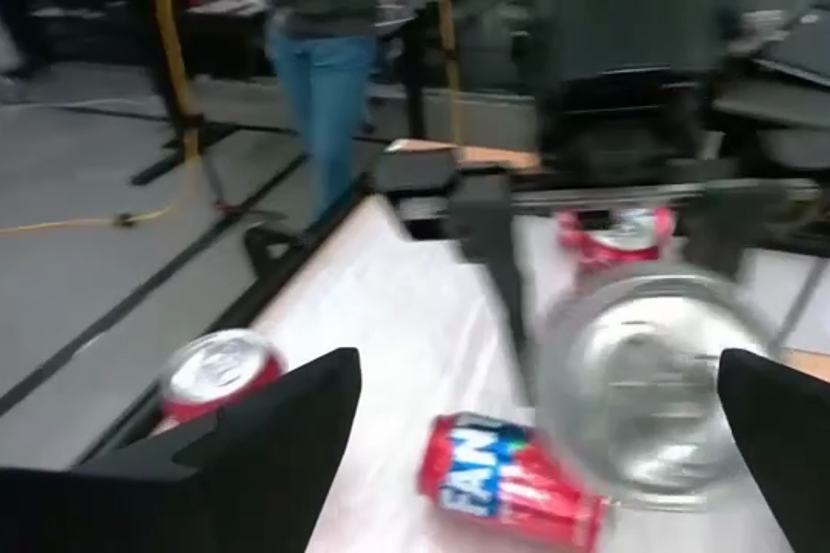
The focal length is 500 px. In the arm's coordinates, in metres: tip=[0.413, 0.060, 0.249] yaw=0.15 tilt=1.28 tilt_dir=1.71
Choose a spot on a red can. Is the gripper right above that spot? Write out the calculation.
Red can: at (491, 478)
Spot straight below the gripper: below the image
Error right in the image ≈ -0.008 m
Error up in the image ≈ 0.090 m
Image right, in the arm's axes = (cos(yaw), sin(yaw)) = (cos(0.15), sin(0.15)) = (0.989, 0.149)
Image up, in the arm's axes = (-sin(yaw), cos(yaw)) = (-0.149, 0.989)
Move = error right × image right + error up × image up = -0.008 × (0.989, 0.149) + 0.090 × (-0.149, 0.989) = (-0.021, 0.088) m
New position = tip + move = (0.413, 0.060) + (-0.021, 0.088) = (0.392, 0.148) m
Distance to move = √((-0.021)² + 0.088²) = 0.090 m
Lined up (within 0.02 m)? 0.090 ≥ 0.02, so no
